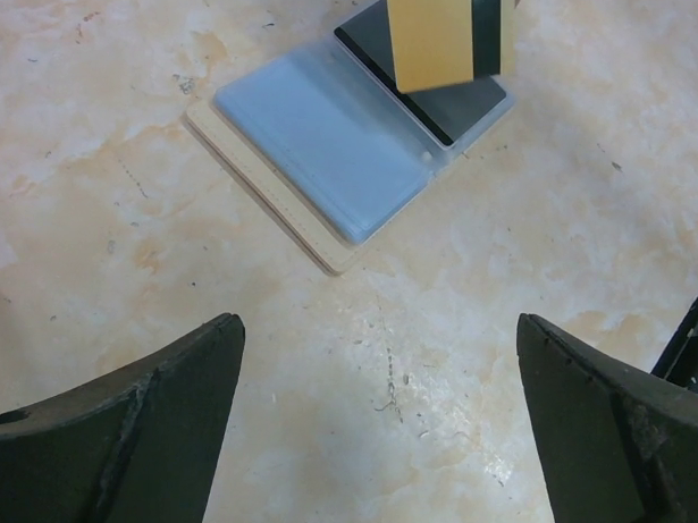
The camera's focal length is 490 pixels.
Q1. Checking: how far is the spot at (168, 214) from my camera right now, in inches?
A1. 8.6 inches.

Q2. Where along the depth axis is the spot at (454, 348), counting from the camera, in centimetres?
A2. Maybe 22.8 centimetres.

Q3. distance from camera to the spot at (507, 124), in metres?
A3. Roughly 0.278 metres from the viewpoint.

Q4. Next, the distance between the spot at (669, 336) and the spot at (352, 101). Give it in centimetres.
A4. Somewhere around 21.3 centimetres.

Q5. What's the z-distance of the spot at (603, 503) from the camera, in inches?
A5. 3.5 inches from the camera.

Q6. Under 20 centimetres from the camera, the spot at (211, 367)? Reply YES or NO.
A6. YES.

